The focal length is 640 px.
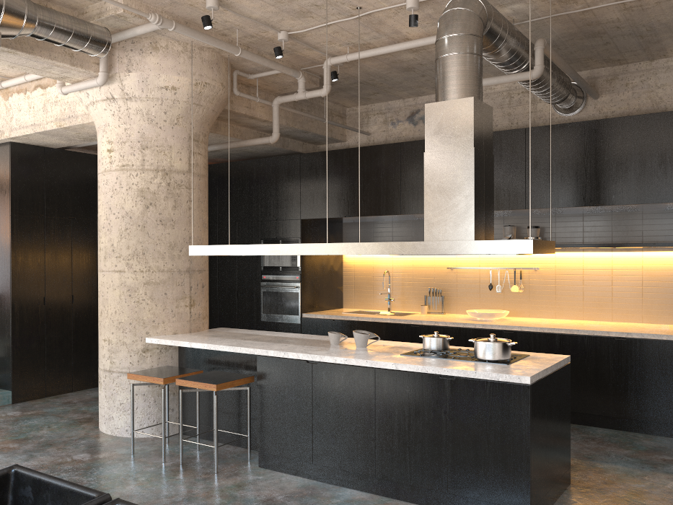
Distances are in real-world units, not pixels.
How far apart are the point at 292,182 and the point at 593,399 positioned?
173 inches

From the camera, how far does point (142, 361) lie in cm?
594

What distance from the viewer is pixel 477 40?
4.55m

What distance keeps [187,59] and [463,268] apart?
420cm

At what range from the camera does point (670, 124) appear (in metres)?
5.96

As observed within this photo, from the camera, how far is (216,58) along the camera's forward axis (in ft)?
20.2

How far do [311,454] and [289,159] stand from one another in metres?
4.53

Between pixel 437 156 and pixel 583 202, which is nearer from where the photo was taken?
pixel 437 156

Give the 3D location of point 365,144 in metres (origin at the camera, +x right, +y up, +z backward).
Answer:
(0.40, 1.50, -8.94)

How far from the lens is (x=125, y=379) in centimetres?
596

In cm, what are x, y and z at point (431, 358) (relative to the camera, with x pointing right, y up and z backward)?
(68, -76, -459)

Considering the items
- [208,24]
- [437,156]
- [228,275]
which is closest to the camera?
[437,156]

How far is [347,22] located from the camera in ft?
19.0

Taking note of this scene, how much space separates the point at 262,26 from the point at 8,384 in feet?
16.3

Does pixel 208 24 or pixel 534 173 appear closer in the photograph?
pixel 208 24

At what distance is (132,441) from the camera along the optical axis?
5416 millimetres

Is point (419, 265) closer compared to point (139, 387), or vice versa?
point (139, 387)

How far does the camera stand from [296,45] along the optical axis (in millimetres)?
6418

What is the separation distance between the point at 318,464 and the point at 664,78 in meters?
5.45

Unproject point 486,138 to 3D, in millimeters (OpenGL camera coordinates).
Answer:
(1078, 822, -4625)

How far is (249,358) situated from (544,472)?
2.59 meters

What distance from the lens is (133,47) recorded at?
18.8ft

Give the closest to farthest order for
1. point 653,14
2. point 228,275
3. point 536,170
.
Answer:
point 653,14 < point 536,170 < point 228,275
